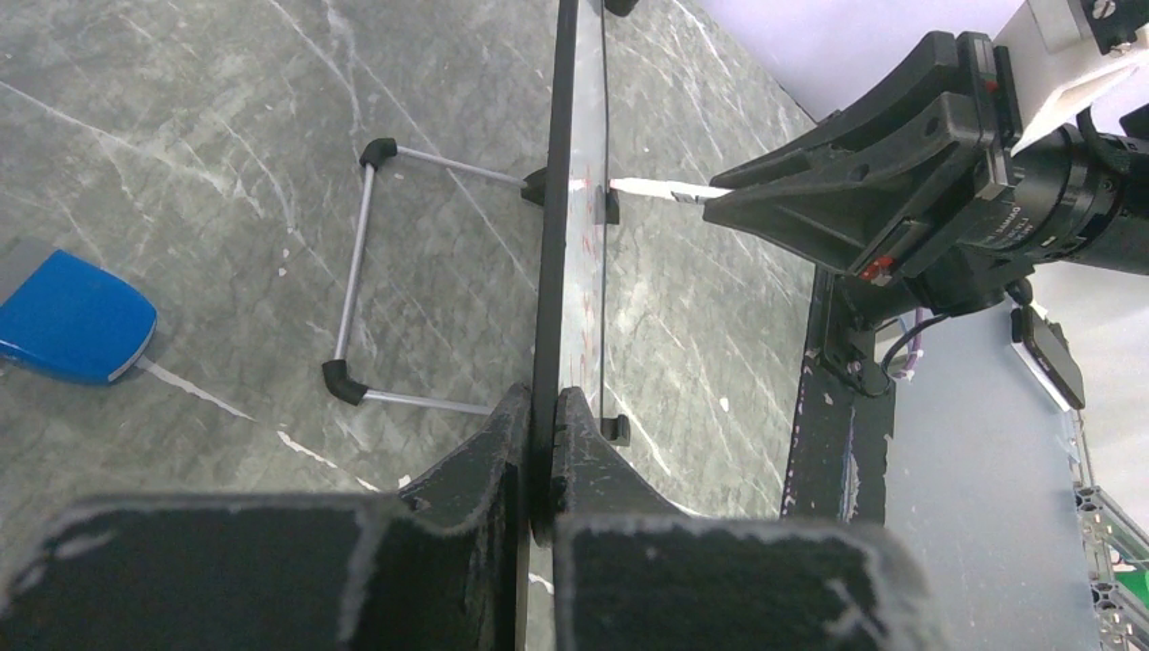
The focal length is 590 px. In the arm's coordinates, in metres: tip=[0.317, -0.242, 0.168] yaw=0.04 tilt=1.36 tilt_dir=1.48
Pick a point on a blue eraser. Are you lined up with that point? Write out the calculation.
Blue eraser: pixel (73, 327)
Spot straight below the gripper: (375, 488)
Offset right in the picture ~ -0.127 m
Offset up in the picture ~ 0.044 m
Picture right, in the arm's axes = (cos(yaw), sin(yaw)) = (cos(0.04), sin(0.04)) = (0.999, 0.040)
Picture up, in the arm's axes = (-sin(yaw), cos(yaw)) = (-0.040, 0.999)
Move = offset right * picture right + offset up * picture up = -0.127 * (0.999, 0.040) + 0.044 * (-0.040, 0.999) = (-0.129, 0.039) m
New position = tip + move = (0.317, -0.242) + (-0.129, 0.039) = (0.188, -0.203) m
Length of the move = sqrt((-0.129)**2 + 0.039**2) = 0.135 m
Lined up (within 0.02 m)? 0.135 >= 0.02, so no
